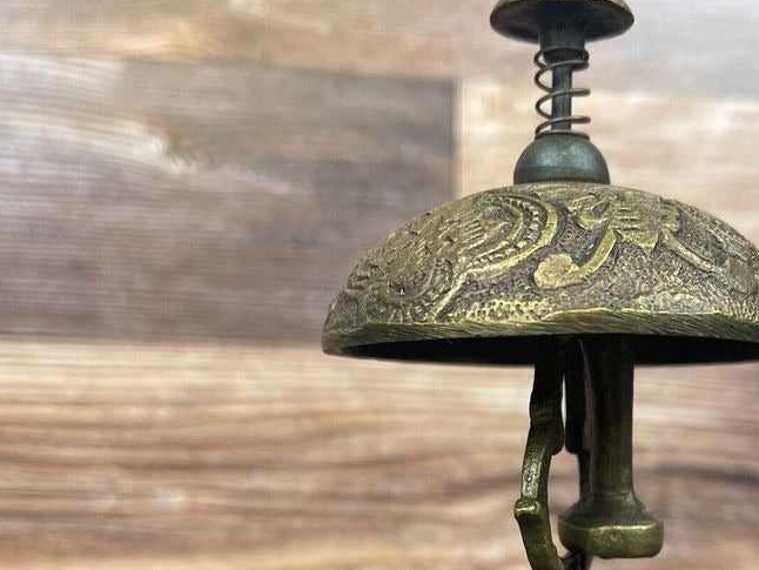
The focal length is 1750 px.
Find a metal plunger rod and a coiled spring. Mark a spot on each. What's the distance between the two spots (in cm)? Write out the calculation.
Metal plunger rod: at (611, 415), depth ≈ 27.5 cm
Coiled spring: at (559, 91), depth ≈ 27.3 cm
Offset in the image plane ≈ 5.1 cm
Depth offset = 27.5 - 27.3 = 0.2 cm
Total distance = √(offset in the image plane² + depth offset²) = √(5.1² + 0.2²) = 5.1 cm
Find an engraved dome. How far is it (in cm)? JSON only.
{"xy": [563, 280], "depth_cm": 23.8}
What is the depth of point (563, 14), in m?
0.266
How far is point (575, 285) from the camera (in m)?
0.238
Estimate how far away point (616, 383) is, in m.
0.274
